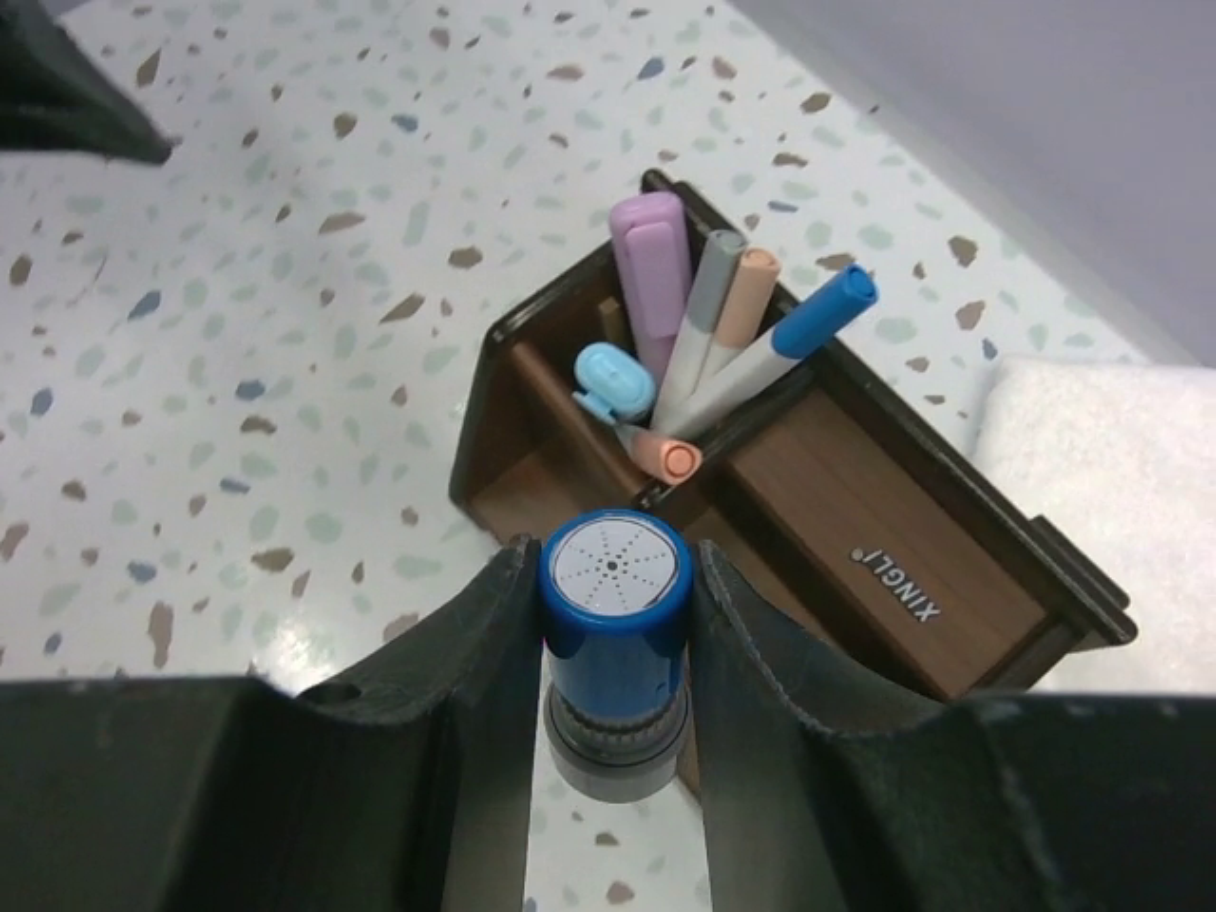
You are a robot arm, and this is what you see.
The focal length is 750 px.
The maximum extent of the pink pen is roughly 57 mm.
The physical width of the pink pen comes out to 22 mm.
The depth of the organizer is 221 mm.
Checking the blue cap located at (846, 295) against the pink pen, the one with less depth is the blue cap.
